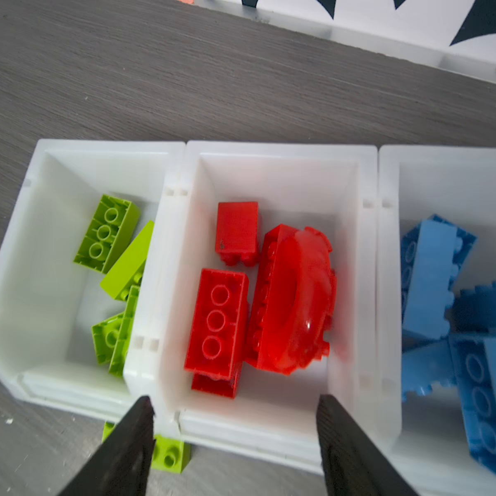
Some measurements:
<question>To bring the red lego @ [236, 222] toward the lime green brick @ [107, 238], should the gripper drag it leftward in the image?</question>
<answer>yes</answer>
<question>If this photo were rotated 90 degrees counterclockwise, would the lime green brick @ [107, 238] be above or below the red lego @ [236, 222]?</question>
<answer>below</answer>
